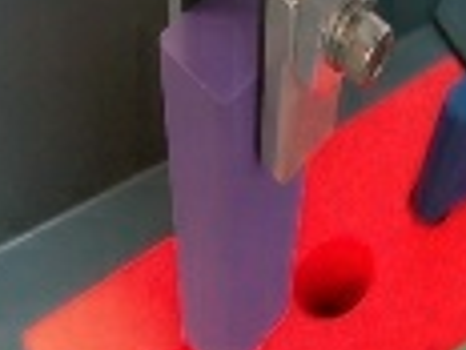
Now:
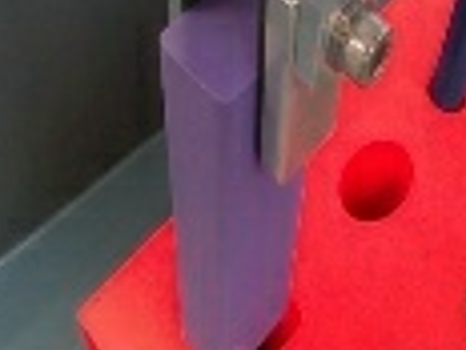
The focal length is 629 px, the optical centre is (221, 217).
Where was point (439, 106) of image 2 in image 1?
[419, 214]
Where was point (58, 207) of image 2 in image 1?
[50, 215]
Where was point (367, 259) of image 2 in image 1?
out of view
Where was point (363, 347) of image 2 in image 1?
out of view
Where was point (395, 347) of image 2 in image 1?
out of view
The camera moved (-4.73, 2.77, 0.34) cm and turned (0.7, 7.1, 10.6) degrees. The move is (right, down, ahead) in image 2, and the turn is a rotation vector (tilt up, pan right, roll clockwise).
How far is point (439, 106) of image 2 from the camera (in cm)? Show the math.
Same point in image 1: (419, 214)
Lens distortion: small, but non-square pixels can throw off triangulation
Depth ≈ 28.2 cm
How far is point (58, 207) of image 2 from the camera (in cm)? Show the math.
Same point in image 1: (50, 215)
Lens distortion: small
Corrected for the turn = (50, 215) rotated by (-0.7, -7.1, -10.6) degrees = (-33, 263)
Shift in x = -33 - 58 = -91 px
Pixels from centre = -33 - 221 = -254 px
Depth = (focal length * move right - pixels from centre * move ahead) / shift = (629 * (-4.73) - (-254) * 0.34) / (-91) = (-2975.17 - (-86.36)) / (-91) = -2888.81 / (-91) = 31.7 cm
